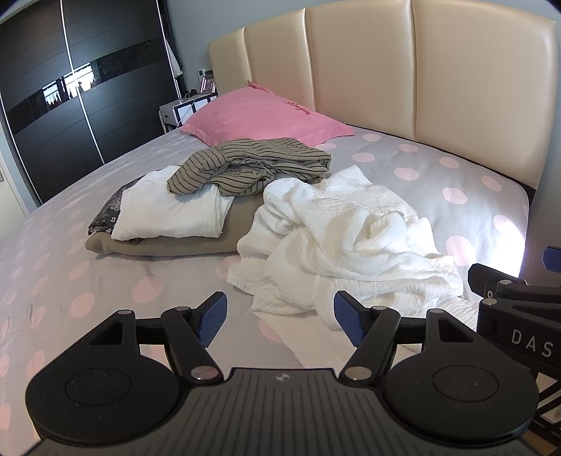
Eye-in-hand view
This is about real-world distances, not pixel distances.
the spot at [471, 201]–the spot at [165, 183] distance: 74 centimetres
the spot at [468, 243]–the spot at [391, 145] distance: 49 centimetres
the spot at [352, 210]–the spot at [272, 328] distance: 21 centimetres
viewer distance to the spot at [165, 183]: 57 centimetres
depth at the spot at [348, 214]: 39 centimetres
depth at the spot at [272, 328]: 36 centimetres
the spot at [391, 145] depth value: 79 centimetres
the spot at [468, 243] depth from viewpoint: 42 centimetres
